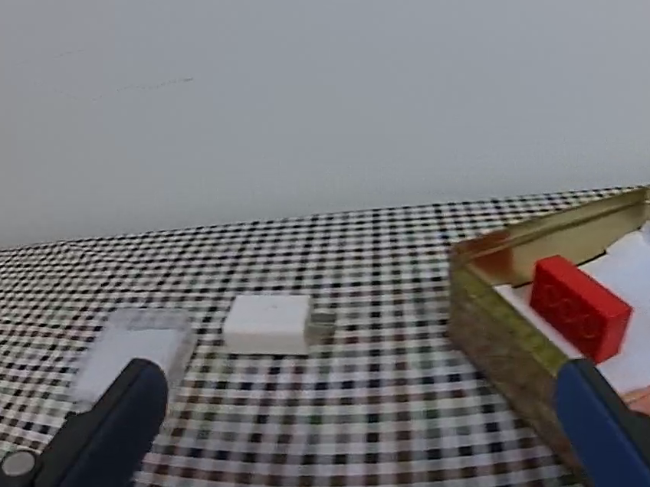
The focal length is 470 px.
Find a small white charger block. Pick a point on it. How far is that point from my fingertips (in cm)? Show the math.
Where the fingertips would meet: pixel (354, 344), depth ≈ 13.1 cm
Small white charger block: pixel (270, 324), depth ≈ 27.5 cm
Ahead = object depth − fingertip depth = 27.5 − 13.1 = 14.4 cm
Right of the fingertips ≈ -5.1 cm
Down from the fingertips ≈ 2.7 cm
Total distance = √(ahead² + right² + down²) = √(14.4² + (-5.1)² + 2.7²) = 15.5 cm
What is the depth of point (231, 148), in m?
0.42
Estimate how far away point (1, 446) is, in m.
0.20
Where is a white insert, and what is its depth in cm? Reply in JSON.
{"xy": [139, 345], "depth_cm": 26.4}
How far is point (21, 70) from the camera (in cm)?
37.1
